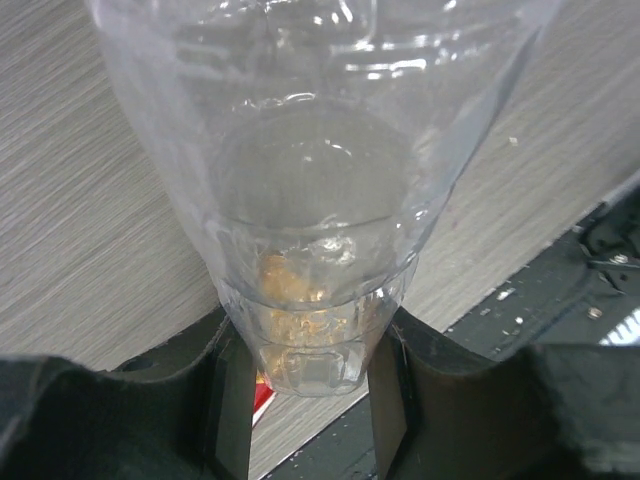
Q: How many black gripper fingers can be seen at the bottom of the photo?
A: There are two black gripper fingers.
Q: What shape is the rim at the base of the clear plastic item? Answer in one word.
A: Round
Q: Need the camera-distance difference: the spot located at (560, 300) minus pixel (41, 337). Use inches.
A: 2.5in
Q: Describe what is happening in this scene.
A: A gripper with two black fingers is around a clear plastic cup or container, seen close up from above. Behind it is a greyish surface with a fine streaked grain, and a darker area with some clutter lies at the lower right. Something orange shows through the clear plastic, and a bit of red is visible near the left finger.
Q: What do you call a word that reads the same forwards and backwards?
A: A palindrome
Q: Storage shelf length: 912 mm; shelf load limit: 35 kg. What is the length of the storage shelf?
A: 912 mm
